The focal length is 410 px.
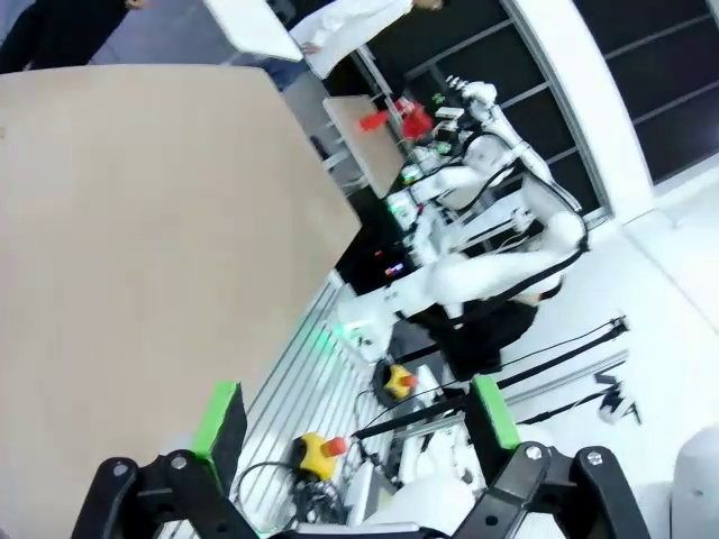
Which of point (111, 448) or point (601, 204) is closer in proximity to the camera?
point (111, 448)

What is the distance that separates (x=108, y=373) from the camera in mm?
382

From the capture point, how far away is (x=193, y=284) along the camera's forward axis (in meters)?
0.561

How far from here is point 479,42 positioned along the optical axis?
2.969m

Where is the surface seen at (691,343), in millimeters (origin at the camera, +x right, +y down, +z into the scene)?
(1958, 392, 1802)

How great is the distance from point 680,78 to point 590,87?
1024 millimetres

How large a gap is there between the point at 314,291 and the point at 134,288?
43.7 centimetres

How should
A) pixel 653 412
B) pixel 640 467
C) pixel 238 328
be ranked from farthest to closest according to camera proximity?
pixel 653 412, pixel 640 467, pixel 238 328

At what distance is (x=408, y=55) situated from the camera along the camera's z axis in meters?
3.140

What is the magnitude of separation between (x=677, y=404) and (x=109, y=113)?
8.236 ft

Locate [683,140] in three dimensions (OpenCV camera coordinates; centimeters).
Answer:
(304.1, -126.4, 278.6)

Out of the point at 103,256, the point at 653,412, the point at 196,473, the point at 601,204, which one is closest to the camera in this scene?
the point at 196,473

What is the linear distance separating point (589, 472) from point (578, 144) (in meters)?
3.849

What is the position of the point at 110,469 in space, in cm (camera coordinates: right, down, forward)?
(-6.2, 4.9, 8.2)

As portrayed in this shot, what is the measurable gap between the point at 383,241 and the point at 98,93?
6.044 ft

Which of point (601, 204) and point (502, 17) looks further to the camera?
point (601, 204)

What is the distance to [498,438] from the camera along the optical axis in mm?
103

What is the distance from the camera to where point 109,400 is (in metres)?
0.370

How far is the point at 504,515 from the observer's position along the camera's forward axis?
0.074m

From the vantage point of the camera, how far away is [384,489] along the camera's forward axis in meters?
0.892

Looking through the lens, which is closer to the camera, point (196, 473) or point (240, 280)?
point (196, 473)

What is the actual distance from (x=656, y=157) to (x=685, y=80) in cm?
84.5

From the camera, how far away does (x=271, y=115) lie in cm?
103.7
